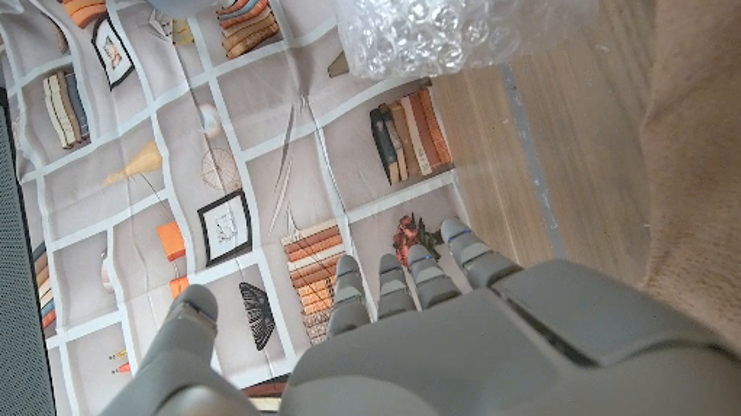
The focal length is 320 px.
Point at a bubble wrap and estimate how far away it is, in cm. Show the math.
Location: (437, 18)
Edge pixels: (338, 20), (588, 20)
Size in the image = 588 − 338 = 250 px
Real size ≈ 10.5 cm
Depth = focal length × real size ÷ size in the image = 320 × 10.5 ÷ 250 = 13.4 cm
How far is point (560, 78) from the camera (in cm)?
19.6
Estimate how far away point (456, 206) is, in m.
0.530
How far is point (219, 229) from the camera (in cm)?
60.2
